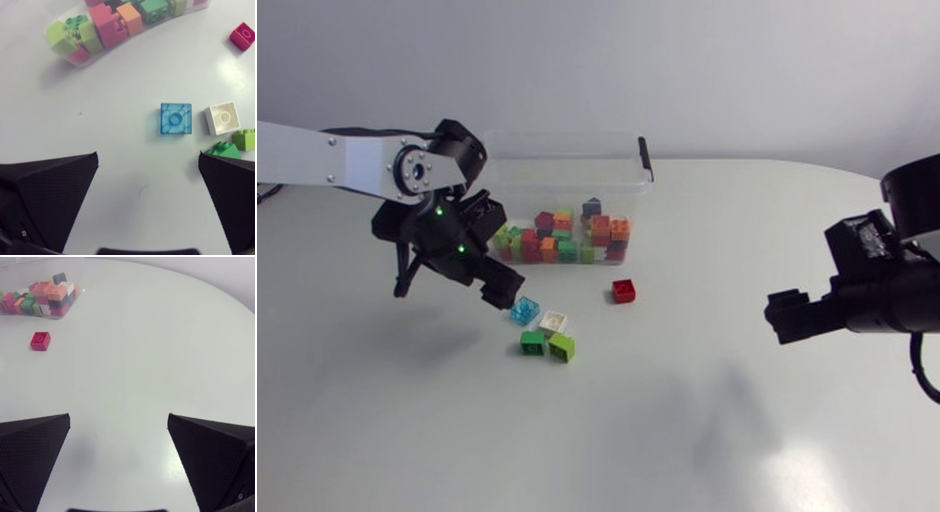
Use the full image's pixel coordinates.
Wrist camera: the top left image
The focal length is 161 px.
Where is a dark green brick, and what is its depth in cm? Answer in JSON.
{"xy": [222, 149], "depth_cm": 15.2}
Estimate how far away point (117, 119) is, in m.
0.184
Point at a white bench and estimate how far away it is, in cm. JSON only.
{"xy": [34, 121], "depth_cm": 18.8}
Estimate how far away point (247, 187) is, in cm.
5.2
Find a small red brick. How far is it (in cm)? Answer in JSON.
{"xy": [244, 35], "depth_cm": 17.2}
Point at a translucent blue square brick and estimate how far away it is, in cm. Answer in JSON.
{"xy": [176, 118], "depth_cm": 16.0}
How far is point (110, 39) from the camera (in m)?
0.172
